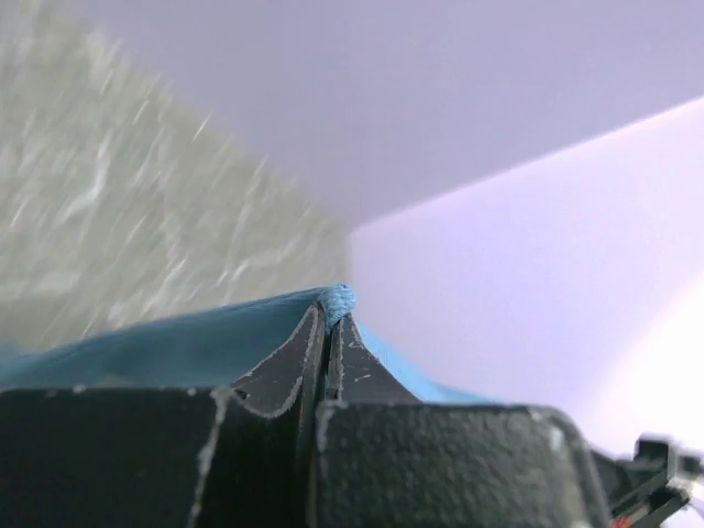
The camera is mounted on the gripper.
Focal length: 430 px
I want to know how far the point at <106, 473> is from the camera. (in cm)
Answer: 3.0cm
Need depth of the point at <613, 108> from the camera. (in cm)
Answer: 84.1cm
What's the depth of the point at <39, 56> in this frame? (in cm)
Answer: 56.1cm
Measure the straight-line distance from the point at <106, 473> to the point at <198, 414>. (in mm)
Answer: 7mm
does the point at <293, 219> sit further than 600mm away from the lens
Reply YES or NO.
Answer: YES
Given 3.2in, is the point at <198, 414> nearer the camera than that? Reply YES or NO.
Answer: YES
